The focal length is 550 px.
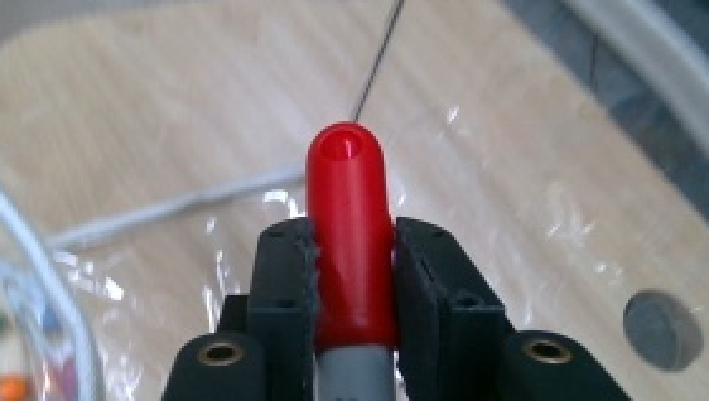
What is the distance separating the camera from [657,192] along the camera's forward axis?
1.257 ft

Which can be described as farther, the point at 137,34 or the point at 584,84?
the point at 584,84

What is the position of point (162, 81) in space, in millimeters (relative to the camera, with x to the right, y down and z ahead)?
(-121, -74, 338)

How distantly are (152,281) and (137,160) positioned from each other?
0.245 ft

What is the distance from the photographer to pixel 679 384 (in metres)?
0.33

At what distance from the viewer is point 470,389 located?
0.241 ft

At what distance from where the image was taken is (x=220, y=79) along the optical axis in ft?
1.14

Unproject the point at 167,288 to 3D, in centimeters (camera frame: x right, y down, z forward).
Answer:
(-10.1, 4.8, 28.6)

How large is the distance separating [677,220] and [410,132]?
0.19 meters

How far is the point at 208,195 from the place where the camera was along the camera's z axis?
0.31 metres

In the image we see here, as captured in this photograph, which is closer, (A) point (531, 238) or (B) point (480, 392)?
(B) point (480, 392)

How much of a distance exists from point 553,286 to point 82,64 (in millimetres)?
319

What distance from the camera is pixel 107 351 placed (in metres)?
0.27

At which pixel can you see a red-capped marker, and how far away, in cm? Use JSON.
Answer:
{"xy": [349, 235], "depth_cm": 9.6}

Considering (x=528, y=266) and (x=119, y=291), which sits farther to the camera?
(x=528, y=266)

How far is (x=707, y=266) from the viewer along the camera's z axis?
368 millimetres

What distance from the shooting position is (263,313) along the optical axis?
0.226 ft

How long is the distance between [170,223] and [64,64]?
127 millimetres
